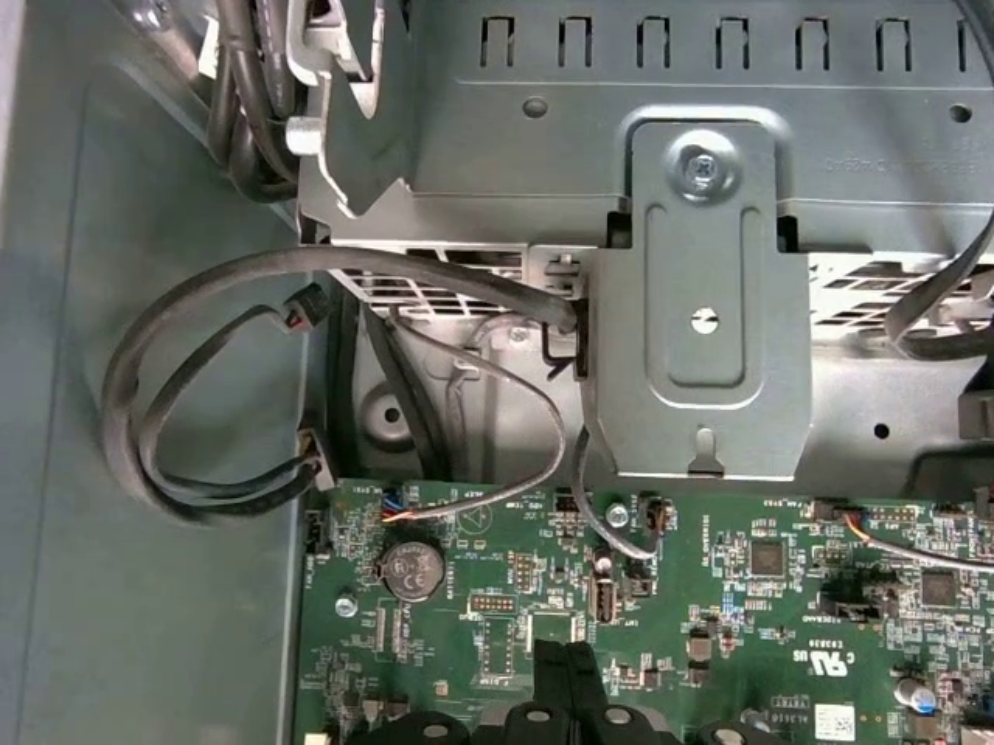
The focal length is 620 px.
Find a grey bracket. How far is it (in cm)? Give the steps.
Pixel: (699, 387)
Opposite edges: (697, 123), (697, 474)
Size in the image = 474 - 123 = 351 px
Real size ~ 8.0 cm
Depth = focal length * real size / size in the image = 620 * 8.0 / 351 = 14.1 cm
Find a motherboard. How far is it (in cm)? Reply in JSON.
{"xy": [764, 620], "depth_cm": 21.0}
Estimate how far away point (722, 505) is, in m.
0.214
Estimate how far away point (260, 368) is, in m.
0.181
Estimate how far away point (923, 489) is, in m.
0.225
